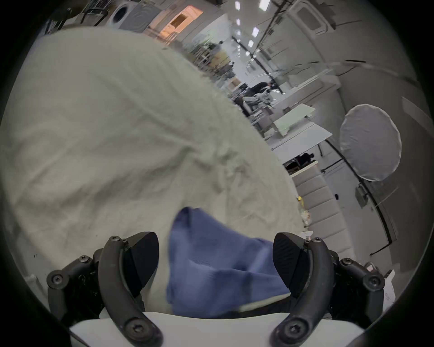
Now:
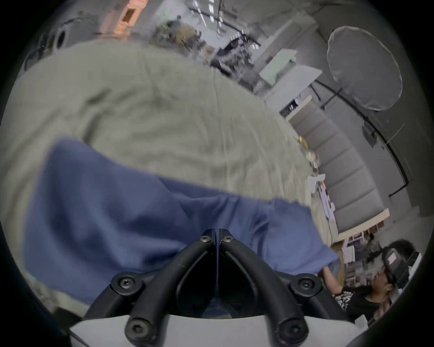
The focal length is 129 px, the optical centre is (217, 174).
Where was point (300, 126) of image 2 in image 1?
[301, 186]
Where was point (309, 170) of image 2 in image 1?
[302, 226]
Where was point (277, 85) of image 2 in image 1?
[288, 137]
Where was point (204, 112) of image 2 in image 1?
[260, 181]
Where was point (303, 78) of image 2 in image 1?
[313, 137]
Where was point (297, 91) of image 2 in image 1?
[305, 148]
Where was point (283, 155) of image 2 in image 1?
[289, 215]
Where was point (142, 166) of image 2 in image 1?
[250, 223]
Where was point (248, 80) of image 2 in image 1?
[263, 125]
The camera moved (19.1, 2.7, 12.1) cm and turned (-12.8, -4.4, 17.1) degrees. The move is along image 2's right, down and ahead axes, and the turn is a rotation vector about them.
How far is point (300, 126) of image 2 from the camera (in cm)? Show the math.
Same point in image 1: (301, 186)
Lens distortion: too large to triangulate
Estimated depth ≈ 95.8 cm
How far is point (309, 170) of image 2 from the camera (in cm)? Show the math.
Same point in image 1: (302, 226)
Lens distortion: too large to triangulate
Estimated depth ≈ 58.3 cm
